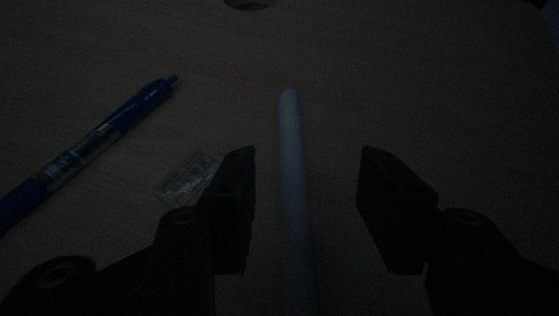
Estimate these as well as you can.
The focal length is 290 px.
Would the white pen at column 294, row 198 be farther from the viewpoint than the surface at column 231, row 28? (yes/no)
no
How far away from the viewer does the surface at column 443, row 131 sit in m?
0.170 m
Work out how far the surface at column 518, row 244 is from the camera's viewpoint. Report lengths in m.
0.131 m
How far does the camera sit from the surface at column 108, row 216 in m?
0.136 m
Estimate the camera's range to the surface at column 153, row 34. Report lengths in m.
0.225 m
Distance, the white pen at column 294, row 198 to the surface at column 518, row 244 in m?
0.105 m
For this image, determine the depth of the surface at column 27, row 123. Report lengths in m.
0.170 m
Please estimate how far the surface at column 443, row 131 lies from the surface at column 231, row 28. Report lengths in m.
0.174 m
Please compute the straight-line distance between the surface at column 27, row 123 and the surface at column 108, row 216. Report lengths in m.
0.091 m
